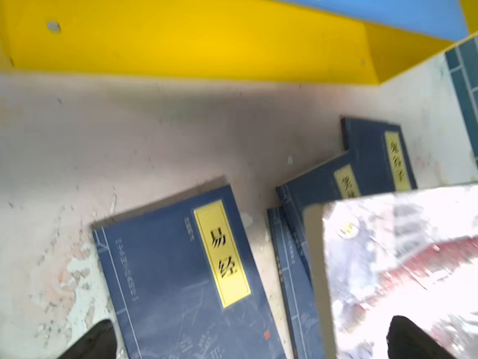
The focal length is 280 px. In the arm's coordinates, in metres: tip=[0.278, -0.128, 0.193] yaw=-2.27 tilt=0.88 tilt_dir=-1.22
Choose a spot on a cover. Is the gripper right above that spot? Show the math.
Cover: pixel (202, 341)
Going straight down, the gripper lands at: (149, 275)
Offset right in the image ≈ 0.049 m
Offset up in the image ≈ -0.054 m
Image right, in the arm's axes = (cos(yaw), sin(yaw)) = (cos(-2.27), sin(-2.27)) = (-0.644, -0.765)
Image up, in the arm's axes = (-sin(yaw), cos(yaw)) = (0.765, -0.644)
Move = offset right × image right + offset up × image up = 0.049 × (-0.644, -0.765) + (-0.054) × (0.765, -0.644) = (-0.073, -0.003) m
Target = tip + move = (0.278, -0.128) + (-0.073, -0.003) = (0.205, -0.131) m
Length of the move = √((-0.073)² + (-0.003)²) = 0.073 m
Lined up (within 0.02 m)? 0.073 ≥ 0.02, so no
